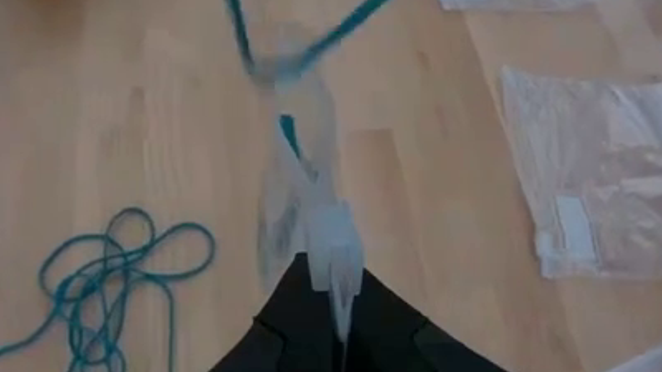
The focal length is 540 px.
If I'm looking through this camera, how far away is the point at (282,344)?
2.7 inches
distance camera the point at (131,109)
13.9 inches
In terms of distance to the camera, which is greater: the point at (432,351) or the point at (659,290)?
the point at (659,290)
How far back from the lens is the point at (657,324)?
14.2 inches
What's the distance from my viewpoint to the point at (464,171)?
15.1 inches
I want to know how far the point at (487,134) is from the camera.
15.8 inches
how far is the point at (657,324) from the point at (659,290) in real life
1.0 inches
